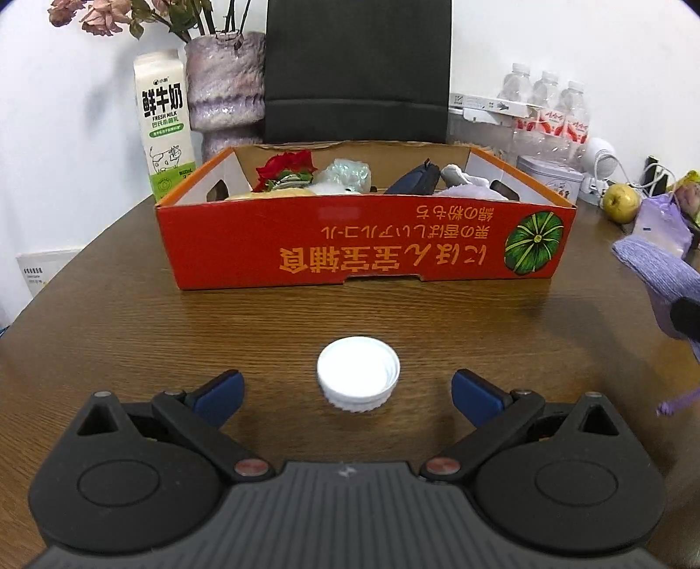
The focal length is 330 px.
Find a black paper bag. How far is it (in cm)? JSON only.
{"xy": [359, 70], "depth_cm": 35.8}
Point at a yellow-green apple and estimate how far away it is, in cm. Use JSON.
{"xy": [620, 202], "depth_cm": 37.1}
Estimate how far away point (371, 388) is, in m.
0.146
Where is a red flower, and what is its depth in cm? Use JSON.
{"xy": [289, 166], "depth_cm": 25.5}
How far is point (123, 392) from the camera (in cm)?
15.1
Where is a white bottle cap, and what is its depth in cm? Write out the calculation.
Location: (358, 380)
Edges: (316, 374), (399, 374)
Size in the image = 399 - 316 = 83 px
Actual size ~ 4.0 cm
Distance = focal length * actual size / size in the image = 330 * 4.0 / 83 = 15.9 cm
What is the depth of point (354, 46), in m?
0.339
